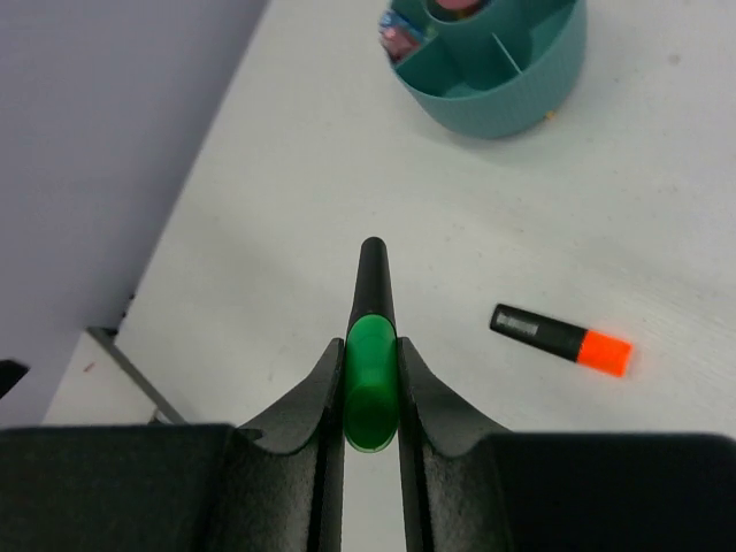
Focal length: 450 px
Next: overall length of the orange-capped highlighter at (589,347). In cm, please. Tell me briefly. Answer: Roughly 10.4 cm.
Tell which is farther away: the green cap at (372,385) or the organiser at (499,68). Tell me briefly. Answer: The organiser is deeper.
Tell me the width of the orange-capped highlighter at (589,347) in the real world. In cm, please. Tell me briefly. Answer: My estimate is 2.6 cm.
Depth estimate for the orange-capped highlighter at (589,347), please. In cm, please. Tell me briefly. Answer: That's 33.6 cm.
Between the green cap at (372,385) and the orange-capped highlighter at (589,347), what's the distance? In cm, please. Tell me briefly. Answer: Looks like 27.8 cm.
